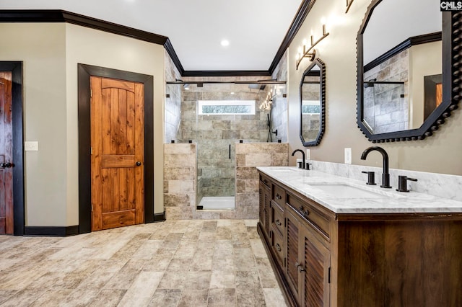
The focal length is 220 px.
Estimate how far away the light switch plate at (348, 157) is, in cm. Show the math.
Endpoints: (348, 147), (347, 164)
Physical size: about 13.6 cm
Size in the image = sqrt((348 - 347)^2 + (164 - 147)^2) = 17 px
Distance = focal length * physical size / size in the image = 220 * 13.6 / 17 = 176.0 cm
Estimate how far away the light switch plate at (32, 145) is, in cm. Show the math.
Endpoints: (24, 146), (38, 146)
Physical size: about 18.0 cm
Size in the image = 38 - 24 = 14 px
Distance = focal length * physical size / size in the image = 220 * 18.0 / 14 = 282.9 cm
